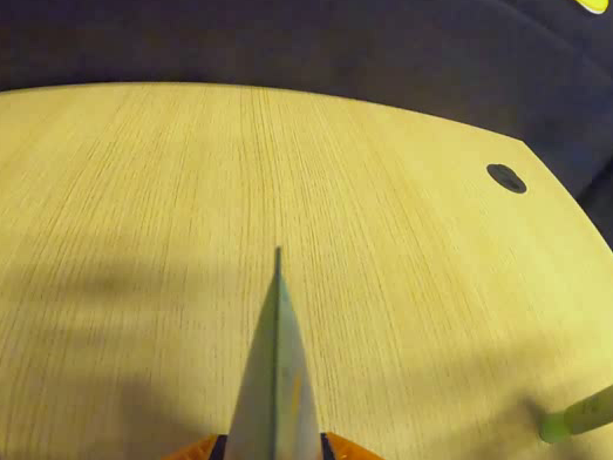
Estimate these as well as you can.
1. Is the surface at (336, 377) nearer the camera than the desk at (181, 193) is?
Yes.
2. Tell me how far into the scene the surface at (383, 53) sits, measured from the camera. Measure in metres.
Roughly 0.384 m.
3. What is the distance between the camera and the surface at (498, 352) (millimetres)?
Roughly 221 mm.
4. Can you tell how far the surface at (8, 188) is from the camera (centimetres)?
Roughly 22.9 cm.
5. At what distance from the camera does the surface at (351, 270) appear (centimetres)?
Roughly 24.5 cm.
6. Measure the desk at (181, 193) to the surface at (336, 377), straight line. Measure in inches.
Roughly 7.1 in.
